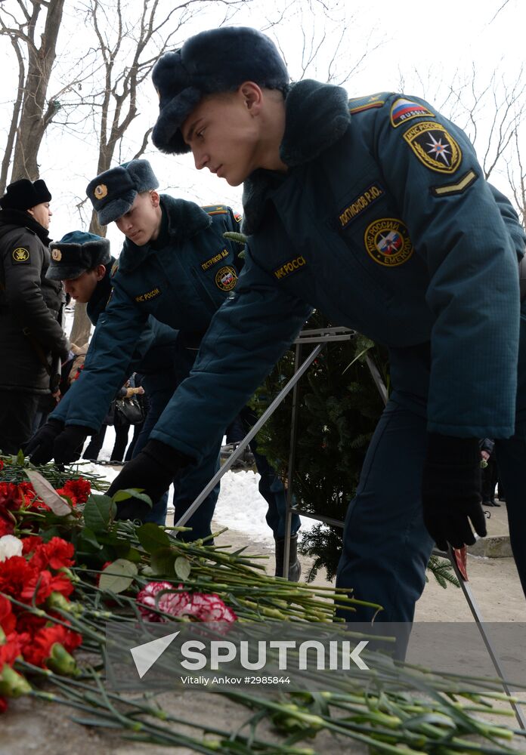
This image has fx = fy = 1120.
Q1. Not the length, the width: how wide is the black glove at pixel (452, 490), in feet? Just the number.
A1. 0.3

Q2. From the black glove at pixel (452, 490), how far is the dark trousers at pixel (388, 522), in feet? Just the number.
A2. 1.2

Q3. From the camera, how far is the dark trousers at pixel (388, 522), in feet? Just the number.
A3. 7.6

